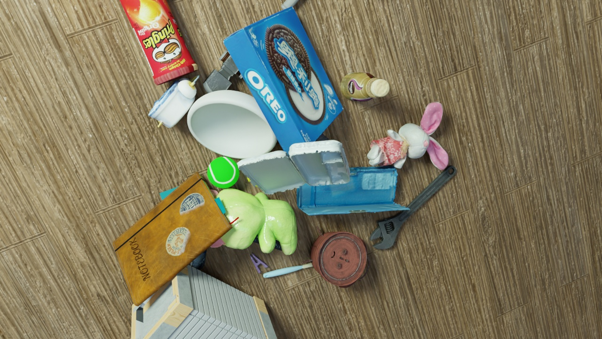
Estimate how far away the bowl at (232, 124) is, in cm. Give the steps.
Edge pixels: (187, 125), (269, 125)
Actual size ~ 16.2 cm
Size in the image = 269 - 187 = 82 px
Focal length ~ 430 px
Depth = focal length * actual size / size in the image = 430 * 16.2 / 82 = 85.0 cm
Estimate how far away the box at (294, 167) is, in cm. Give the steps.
Edge pixels: (240, 170), (345, 154)
Actual size ~ 20.2 cm
Size in the image = sqrt((345 - 240)**2 + (170 - 154)**2) = 106 px
Depth = focal length * actual size / size in the image = 430 * 20.2 / 106 = 81.9 cm
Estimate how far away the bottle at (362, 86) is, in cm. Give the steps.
Edge pixels: (339, 86), (389, 86)
Actual size ~ 10.0 cm
Size in the image = 389 - 339 = 50 px
Depth = focal length * actual size / size in the image = 430 * 10.0 / 50 = 86.0 cm
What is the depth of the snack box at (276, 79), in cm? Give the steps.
Edge pixels: (256, 21), (315, 140)
Actual size ~ 25.3 cm
Size in the image = sqrt((315 - 256)**2 + (140 - 21)**2) = 133 px
Depth = focal length * actual size / size in the image = 430 * 25.3 / 133 = 81.8 cm
